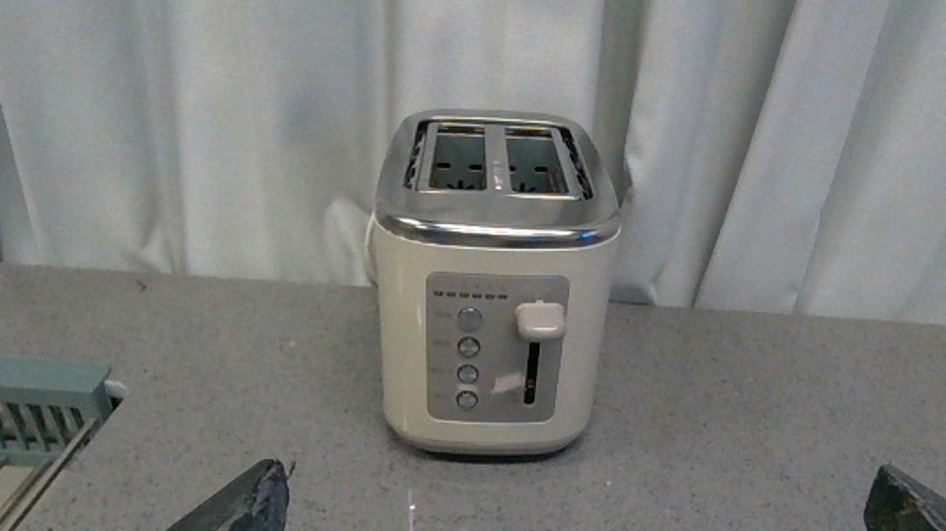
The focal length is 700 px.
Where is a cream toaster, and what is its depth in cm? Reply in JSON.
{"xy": [493, 233], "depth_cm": 39.5}
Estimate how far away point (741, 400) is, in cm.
58.7
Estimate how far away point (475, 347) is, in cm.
43.2
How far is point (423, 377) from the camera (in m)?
0.449
